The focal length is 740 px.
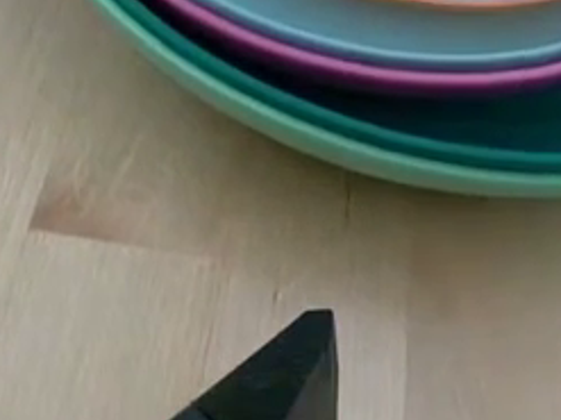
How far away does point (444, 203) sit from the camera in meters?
0.198

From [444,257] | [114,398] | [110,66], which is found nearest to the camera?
[114,398]

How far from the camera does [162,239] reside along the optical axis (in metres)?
0.186

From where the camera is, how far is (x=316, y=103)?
6.70 inches

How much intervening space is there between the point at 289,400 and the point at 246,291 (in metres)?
0.105

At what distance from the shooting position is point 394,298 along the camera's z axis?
0.597 ft

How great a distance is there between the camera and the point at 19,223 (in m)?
0.185

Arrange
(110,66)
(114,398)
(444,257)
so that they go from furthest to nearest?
(110,66) → (444,257) → (114,398)

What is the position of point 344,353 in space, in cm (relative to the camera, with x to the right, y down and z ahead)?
(1.5, 3.4, 17.4)

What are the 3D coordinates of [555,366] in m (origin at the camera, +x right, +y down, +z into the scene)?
(0.068, 0.039, 0.175)

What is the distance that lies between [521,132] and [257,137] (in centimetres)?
7.0

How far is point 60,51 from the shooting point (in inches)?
8.41

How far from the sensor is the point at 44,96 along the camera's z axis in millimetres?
205

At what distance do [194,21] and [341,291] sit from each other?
72 mm

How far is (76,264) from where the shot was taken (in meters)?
0.181

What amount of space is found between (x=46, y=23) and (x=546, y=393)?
16.8 cm

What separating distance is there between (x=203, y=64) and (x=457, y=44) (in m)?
0.059

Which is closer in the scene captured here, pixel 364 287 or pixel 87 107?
pixel 364 287

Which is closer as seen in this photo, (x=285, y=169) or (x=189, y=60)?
(x=189, y=60)

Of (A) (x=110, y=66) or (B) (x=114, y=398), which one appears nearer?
(B) (x=114, y=398)

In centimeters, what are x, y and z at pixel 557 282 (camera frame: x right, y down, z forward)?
(7.3, 1.9, 18.7)

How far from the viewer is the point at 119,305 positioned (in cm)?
17.6

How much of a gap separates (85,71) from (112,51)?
1.0 centimetres
